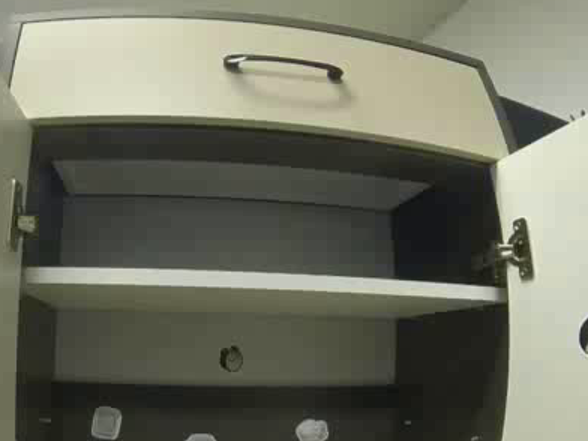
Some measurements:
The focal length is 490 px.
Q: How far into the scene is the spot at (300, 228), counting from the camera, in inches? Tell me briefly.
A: Looks like 27.3 inches.
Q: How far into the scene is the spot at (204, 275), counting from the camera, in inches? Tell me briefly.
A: Looks like 14.5 inches.
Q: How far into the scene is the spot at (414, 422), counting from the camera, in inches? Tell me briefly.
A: Looks like 23.1 inches.
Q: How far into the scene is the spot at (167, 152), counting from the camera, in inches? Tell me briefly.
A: Looks like 18.7 inches.
